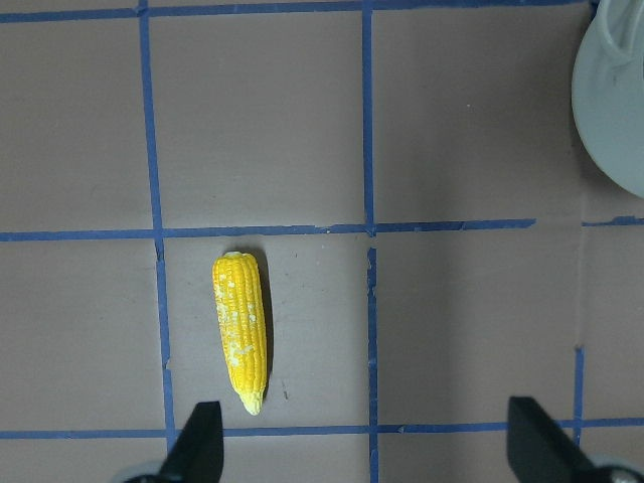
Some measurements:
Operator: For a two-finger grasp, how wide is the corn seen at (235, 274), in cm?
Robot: About 4.6 cm.
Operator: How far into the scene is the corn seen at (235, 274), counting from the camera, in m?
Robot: About 0.488 m.
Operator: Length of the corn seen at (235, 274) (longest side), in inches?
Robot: About 7.3 in.
